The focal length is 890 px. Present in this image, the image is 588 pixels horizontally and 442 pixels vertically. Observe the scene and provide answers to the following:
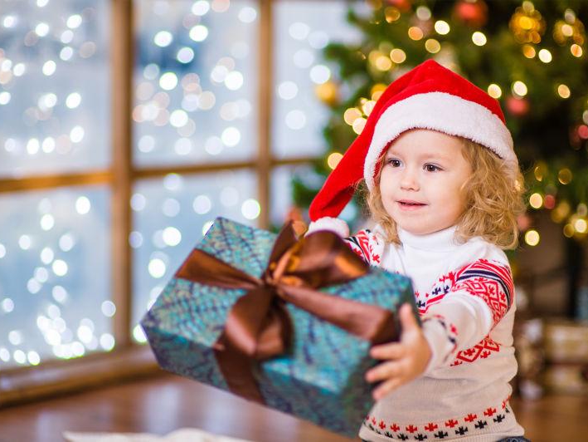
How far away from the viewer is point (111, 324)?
3386mm

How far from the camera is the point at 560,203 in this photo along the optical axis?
3.18 metres

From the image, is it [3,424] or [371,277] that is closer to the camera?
[371,277]

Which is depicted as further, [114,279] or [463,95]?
[114,279]

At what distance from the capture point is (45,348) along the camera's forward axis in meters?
3.12

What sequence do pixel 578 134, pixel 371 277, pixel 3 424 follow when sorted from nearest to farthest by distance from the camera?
pixel 371 277
pixel 3 424
pixel 578 134

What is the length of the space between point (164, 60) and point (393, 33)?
2.87ft

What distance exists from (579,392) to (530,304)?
1.19 ft

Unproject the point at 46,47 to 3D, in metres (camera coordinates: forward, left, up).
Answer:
(2.96, 0.82, 0.57)

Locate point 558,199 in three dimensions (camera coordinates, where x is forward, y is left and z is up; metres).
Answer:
(3.18, -0.94, 0.08)

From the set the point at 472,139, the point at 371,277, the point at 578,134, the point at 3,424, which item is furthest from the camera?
the point at 578,134

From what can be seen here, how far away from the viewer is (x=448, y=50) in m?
3.09

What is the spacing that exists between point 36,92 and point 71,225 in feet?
1.59

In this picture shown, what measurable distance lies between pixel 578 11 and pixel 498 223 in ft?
6.36

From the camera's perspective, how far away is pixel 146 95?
338 centimetres

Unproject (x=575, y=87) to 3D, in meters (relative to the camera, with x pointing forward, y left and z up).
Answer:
(3.09, -0.98, 0.46)

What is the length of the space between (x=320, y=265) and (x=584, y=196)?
81.6 inches

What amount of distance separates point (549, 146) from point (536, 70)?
45 centimetres

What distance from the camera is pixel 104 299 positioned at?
3333mm

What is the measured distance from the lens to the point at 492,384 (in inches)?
61.1

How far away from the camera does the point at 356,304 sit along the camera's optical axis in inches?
47.3

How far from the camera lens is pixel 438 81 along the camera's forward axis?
5.24ft

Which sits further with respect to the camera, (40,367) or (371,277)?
(40,367)
